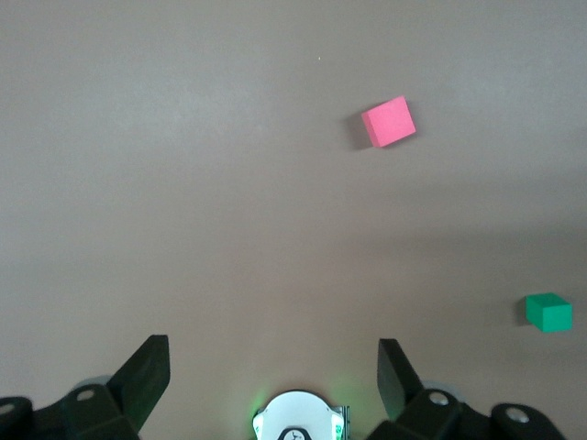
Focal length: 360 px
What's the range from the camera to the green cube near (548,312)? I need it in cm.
62.0cm
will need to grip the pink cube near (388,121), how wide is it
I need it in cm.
6.8cm
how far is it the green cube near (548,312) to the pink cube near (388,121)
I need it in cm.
44.2cm
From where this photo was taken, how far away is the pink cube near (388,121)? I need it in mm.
551mm
